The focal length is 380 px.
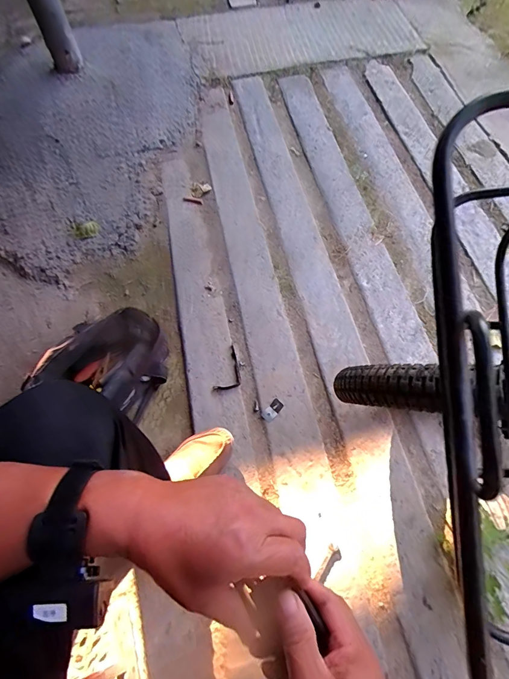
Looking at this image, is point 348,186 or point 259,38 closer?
point 348,186

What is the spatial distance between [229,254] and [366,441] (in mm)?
577

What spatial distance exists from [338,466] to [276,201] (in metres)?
0.738

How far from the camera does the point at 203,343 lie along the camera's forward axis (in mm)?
906

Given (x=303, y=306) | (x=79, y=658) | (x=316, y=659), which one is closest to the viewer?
(x=316, y=659)

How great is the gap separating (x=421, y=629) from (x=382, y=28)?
6.008 feet

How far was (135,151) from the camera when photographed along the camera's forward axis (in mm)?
1182

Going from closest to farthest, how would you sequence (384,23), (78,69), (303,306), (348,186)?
(303,306) < (348,186) < (78,69) < (384,23)

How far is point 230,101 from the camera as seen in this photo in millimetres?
1264

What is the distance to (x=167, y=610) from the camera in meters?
0.670

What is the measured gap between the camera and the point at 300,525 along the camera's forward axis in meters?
0.314

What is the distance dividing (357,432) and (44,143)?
128.2 cm

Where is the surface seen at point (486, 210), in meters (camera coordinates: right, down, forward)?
(0.634, -0.351, 1.036)

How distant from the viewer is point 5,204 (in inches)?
46.48

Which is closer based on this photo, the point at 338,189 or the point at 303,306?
the point at 303,306

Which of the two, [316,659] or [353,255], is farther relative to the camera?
[353,255]

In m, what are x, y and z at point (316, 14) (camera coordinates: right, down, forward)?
(0.238, -1.240, 1.447)

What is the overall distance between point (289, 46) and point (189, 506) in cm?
159.7

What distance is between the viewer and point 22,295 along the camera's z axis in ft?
3.398

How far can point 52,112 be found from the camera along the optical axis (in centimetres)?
127.0

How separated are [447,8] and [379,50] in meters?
0.377

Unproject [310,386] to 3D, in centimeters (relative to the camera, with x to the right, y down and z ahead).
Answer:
(12.7, 10.5, 85.7)

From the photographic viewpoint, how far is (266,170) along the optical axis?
113.8 cm
